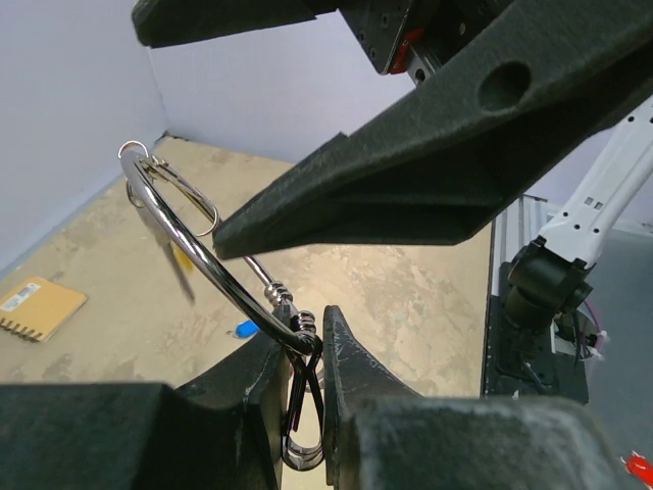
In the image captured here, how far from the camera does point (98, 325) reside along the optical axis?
0.544 meters

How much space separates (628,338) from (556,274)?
20.8 centimetres

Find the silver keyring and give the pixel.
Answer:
(193,245)

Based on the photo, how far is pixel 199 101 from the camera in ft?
2.781

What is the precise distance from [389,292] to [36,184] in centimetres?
60.0

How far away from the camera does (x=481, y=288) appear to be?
61.2 centimetres

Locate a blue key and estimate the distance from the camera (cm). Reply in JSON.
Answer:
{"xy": [245, 329], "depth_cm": 54.3}

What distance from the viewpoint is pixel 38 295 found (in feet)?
1.842

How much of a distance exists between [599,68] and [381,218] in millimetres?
67

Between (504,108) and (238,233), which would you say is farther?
(238,233)

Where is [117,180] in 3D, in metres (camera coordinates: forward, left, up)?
(0.770, 0.418, 0.133)

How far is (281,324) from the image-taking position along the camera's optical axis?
104 millimetres

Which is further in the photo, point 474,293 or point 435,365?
point 474,293

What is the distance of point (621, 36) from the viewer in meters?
0.061

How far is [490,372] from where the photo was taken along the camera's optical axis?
0.508 m

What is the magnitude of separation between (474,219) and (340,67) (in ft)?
2.129

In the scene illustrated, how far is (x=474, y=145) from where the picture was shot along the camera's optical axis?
0.359 ft

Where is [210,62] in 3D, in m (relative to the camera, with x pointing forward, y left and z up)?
(0.774, 0.238, 0.365)

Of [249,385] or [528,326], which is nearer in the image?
[249,385]
